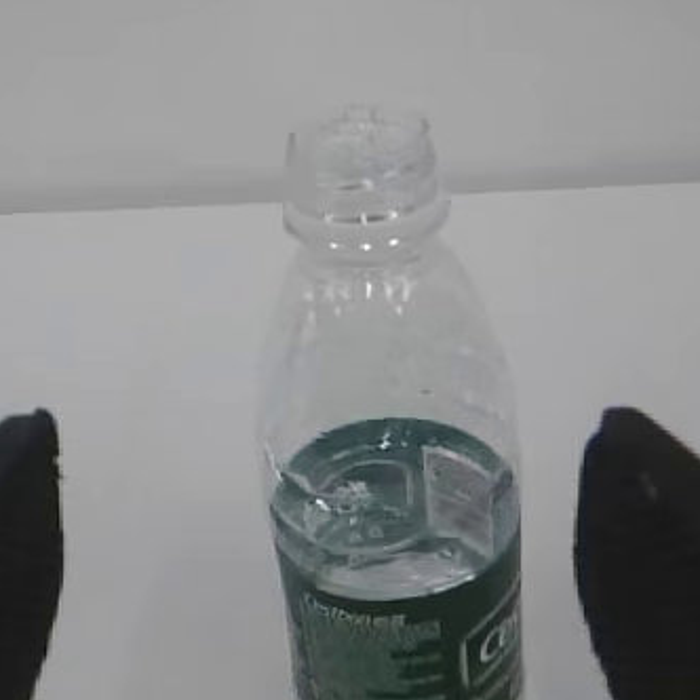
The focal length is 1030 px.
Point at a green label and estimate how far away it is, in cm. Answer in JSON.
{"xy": [407, 677], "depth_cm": 21.9}
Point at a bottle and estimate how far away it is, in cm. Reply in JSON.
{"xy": [389, 435], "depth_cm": 21.4}
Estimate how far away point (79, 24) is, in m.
0.55
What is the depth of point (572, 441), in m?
0.38
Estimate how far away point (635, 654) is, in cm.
9.9
